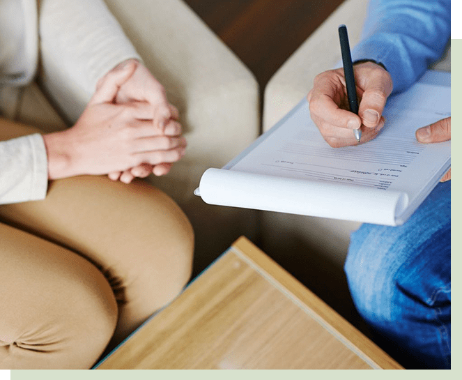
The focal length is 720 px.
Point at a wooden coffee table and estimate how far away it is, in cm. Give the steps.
Location: (247, 325)
Edges: (103, 360), (400, 367)
Span in the image = √((400 - 103)² + (367 - 360)²) = 297 px
Actual span ≈ 36.1 cm
Distance from the camera = focal length · actual span / span in the image = 720 · 36.1 / 297 = 87.5 cm
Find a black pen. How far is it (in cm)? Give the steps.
Location: (348, 75)
Edges: (341, 25), (358, 141)
Span in the image = √((358 - 341)² + (141 - 25)²) = 117 px
Actual span ≈ 12.5 cm
Distance from the camera = focal length · actual span / span in the image = 720 · 12.5 / 117 = 76.9 cm
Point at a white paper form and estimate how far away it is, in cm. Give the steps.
Location: (340, 169)
Edges: (202, 194), (449, 141)
Span in the image = √((449 - 202)² + (194 - 141)²) = 253 px
Actual span ≈ 25.6 cm
Distance from the camera = focal length · actual span / span in the image = 720 · 25.6 / 253 = 72.9 cm
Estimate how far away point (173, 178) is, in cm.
106.3
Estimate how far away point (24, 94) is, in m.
1.046
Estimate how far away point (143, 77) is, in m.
0.955
